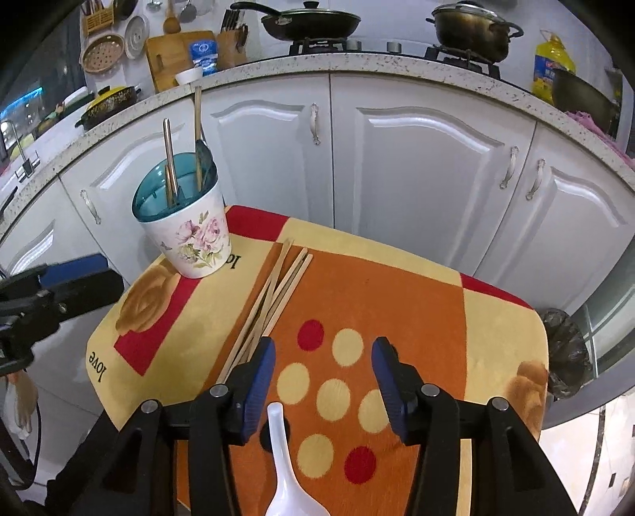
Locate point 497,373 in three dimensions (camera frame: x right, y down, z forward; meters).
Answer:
(0.192, 0.099, 0.200)

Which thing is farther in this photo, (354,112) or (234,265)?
(354,112)

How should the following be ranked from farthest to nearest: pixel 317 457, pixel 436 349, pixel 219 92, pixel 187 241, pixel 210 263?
pixel 219 92 → pixel 210 263 → pixel 187 241 → pixel 436 349 → pixel 317 457

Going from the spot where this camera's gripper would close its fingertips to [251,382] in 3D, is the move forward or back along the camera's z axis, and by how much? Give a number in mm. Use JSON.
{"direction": "back", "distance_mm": 47}

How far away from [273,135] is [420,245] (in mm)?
501

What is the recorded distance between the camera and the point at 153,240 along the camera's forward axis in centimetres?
24.6

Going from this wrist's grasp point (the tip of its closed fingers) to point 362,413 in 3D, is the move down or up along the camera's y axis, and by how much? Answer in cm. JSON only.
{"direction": "down", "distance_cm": 8.1}

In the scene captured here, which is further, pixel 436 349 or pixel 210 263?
pixel 210 263

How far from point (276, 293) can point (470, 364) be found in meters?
0.230

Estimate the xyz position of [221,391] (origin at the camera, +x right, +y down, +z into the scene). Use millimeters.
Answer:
(-34, 38, 74)

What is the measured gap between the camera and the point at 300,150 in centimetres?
56.7

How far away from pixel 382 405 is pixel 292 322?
0.127 meters

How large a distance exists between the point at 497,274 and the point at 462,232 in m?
0.179

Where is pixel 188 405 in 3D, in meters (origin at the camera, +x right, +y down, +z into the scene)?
(-0.047, 0.044, 0.070)

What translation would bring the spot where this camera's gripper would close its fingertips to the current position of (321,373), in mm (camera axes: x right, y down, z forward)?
(0, 51, 93)

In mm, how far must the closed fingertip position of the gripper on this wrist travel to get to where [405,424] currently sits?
69

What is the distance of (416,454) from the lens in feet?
0.537

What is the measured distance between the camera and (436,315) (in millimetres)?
253

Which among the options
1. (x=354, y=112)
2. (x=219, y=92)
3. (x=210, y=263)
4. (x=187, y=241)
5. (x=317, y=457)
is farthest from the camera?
(x=219, y=92)

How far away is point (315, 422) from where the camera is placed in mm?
192

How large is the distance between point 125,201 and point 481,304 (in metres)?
0.796

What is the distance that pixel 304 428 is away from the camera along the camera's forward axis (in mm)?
189

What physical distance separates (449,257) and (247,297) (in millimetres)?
563

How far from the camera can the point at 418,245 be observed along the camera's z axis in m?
0.638

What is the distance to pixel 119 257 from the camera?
0.514 m

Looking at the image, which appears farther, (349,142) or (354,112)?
(349,142)

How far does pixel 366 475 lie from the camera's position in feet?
0.514
